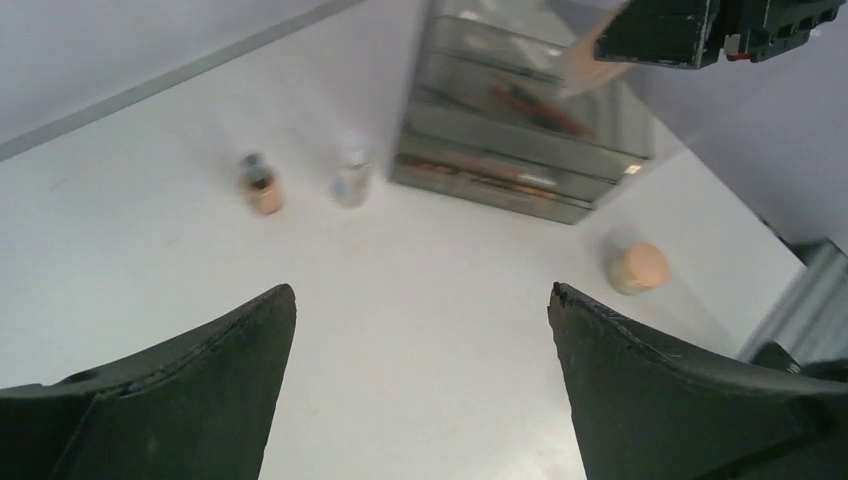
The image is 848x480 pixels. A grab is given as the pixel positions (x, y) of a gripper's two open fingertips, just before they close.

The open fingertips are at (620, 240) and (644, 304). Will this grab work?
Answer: Yes

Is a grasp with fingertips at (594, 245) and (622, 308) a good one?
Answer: No

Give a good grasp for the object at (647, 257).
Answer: [[617, 244], [647, 299]]

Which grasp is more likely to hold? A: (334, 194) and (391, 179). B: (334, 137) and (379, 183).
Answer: B

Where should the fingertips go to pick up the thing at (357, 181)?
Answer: [[329, 162], [380, 166]]

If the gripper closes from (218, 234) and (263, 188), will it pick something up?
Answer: No

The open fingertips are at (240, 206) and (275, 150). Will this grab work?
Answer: Yes

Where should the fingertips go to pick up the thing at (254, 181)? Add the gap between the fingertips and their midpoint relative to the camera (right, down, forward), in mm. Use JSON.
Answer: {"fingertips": [[231, 202], [287, 158]], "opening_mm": 73, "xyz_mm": [-169, -63, 436]}

